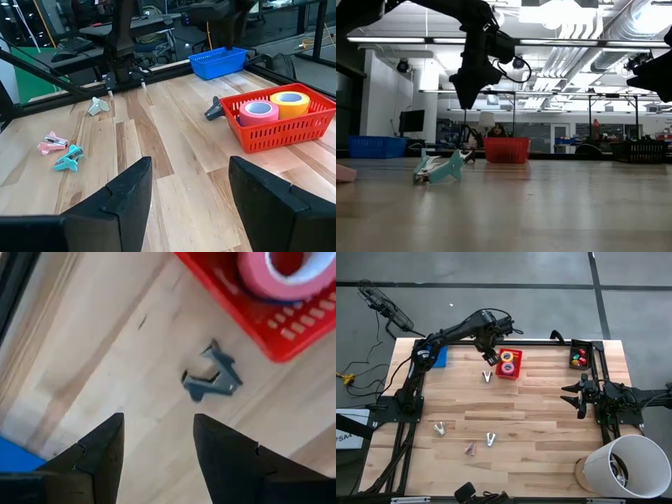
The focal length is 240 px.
| tool tip to the grey staple remover at pixel (x=213, y=379) along axis | 119 mm |
| the red basket at pixel (x=283, y=318) L/R of the fingertips | Right |
| the red basket at pixel (x=283, y=318) depth along approach from the gripper tips | 71 mm |
| left/right shift for the grey staple remover at pixel (x=213, y=379) | Right: 61 mm |
